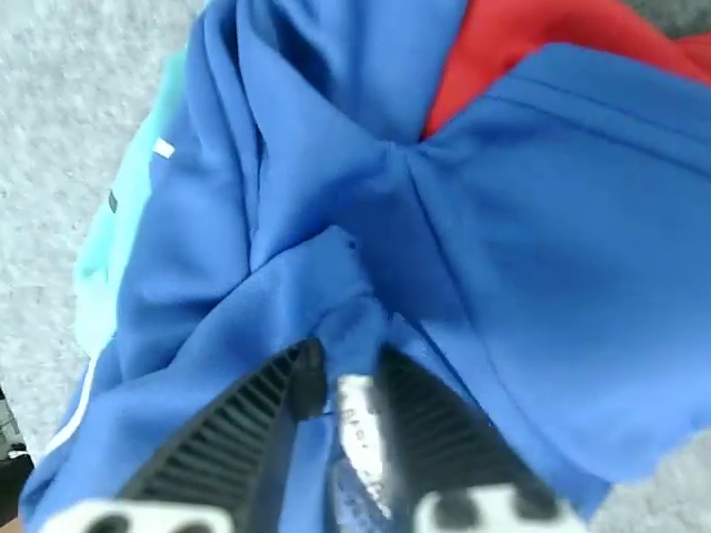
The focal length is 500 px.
Operator: How far does point (x=186, y=463) lie from the point of view of this shot (cm)?
Robot: 8.6 centimetres
Operator: Need to know the nearer one: point (x=199, y=456) or the blue shirt at (x=533, y=222).
Robot: point (x=199, y=456)
Operator: From this vantage point, how far off is the white label at (x=353, y=403) (cm)?
Robot: 11.0 centimetres
